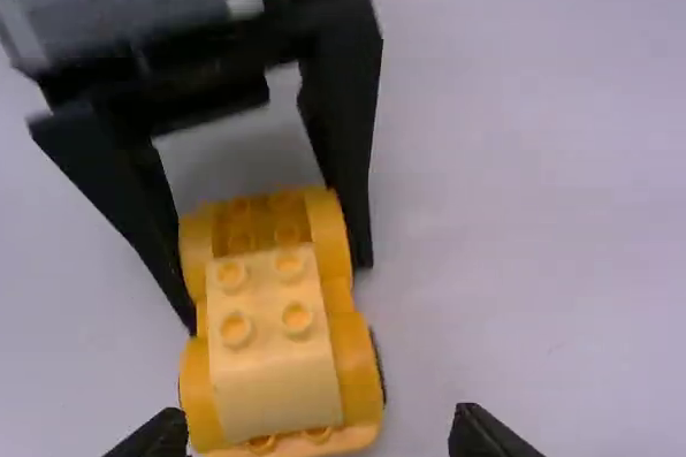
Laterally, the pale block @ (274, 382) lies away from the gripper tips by 0.5 in to the left.
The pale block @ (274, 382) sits 4.7 in from the camera.
